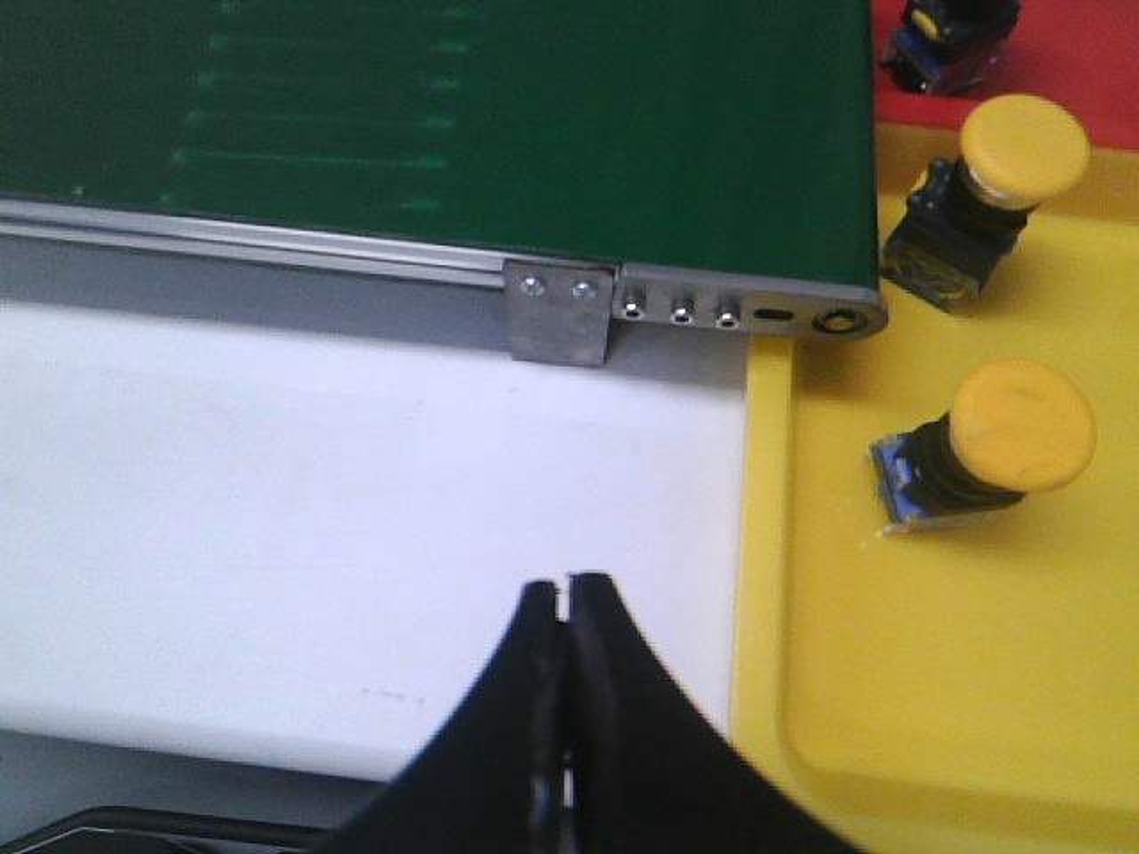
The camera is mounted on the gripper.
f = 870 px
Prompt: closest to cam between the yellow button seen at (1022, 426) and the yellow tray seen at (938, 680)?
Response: Pretty sure it's the yellow button.

